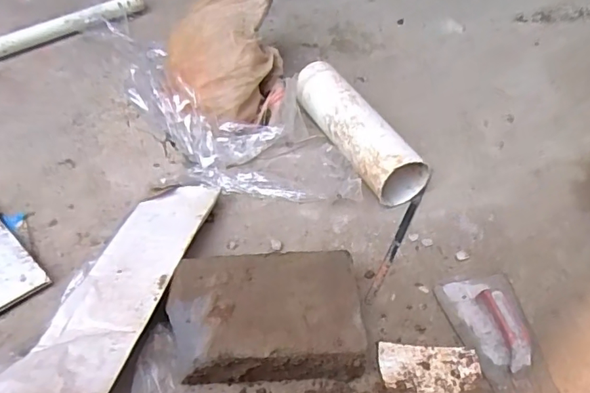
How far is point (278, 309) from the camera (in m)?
0.57
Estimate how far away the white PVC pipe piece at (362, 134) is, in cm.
86.2
